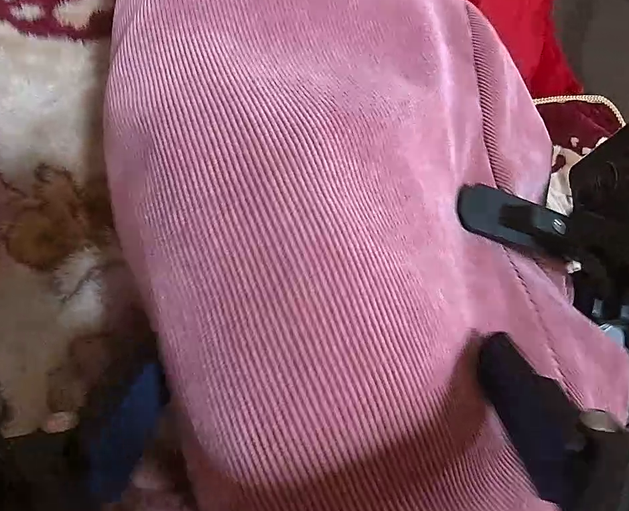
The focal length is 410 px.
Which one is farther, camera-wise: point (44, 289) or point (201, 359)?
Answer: point (44, 289)
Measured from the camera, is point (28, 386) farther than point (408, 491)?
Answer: yes
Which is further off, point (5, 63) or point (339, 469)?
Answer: point (5, 63)
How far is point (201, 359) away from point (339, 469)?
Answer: 4 centimetres
